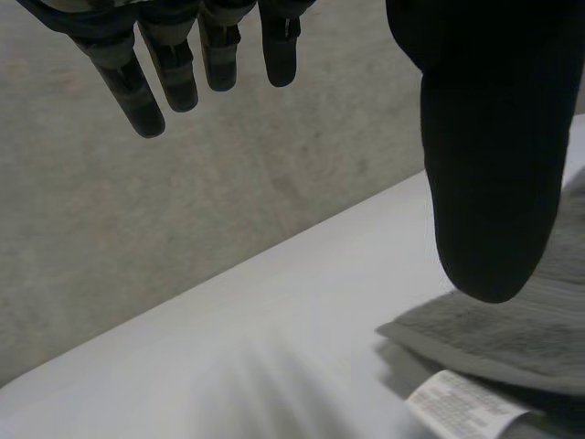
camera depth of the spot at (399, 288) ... 0.391 m
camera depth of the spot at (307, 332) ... 0.381 m
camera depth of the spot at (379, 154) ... 0.794 m
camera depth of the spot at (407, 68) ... 0.801 m
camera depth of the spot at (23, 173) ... 0.562 m
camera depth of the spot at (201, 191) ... 0.664 m
